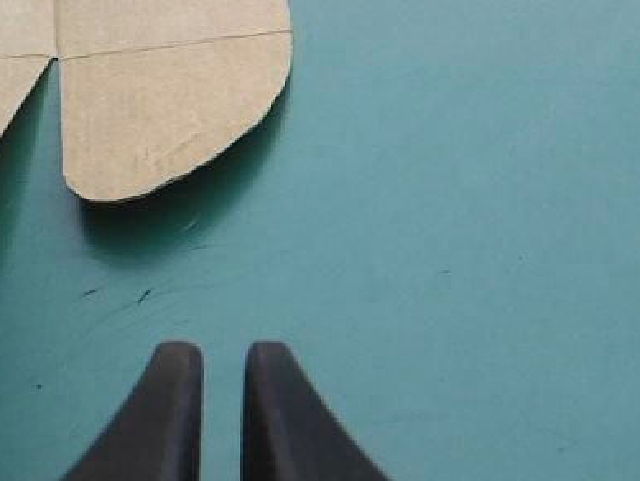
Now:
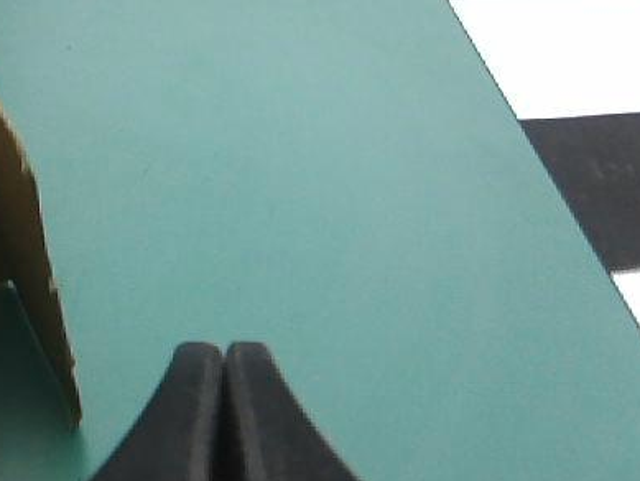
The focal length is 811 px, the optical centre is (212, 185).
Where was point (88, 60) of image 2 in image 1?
out of view
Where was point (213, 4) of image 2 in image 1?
out of view
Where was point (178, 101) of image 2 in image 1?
out of view
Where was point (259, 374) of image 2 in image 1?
on the gripper
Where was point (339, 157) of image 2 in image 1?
out of view
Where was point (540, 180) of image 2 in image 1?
out of view
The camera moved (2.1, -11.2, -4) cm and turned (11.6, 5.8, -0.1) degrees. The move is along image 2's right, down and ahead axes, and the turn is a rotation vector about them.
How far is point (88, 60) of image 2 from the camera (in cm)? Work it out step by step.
Match in image 1: out of view, so can't triangulate
Estimated depth ≈ 58.7 cm
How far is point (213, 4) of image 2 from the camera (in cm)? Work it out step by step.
Match in image 1: out of view, so can't triangulate
Estimated depth ≈ 64.3 cm
